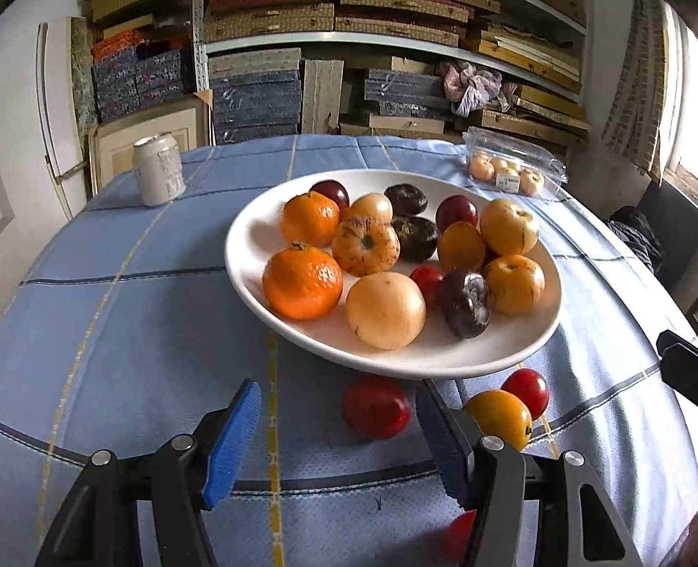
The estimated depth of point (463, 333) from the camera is 6.4 in.
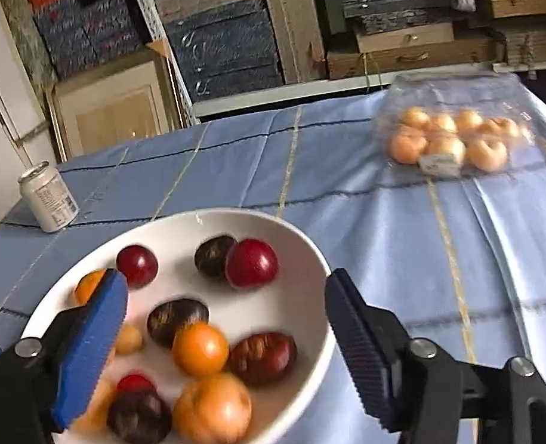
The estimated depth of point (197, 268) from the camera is 12.1 in.
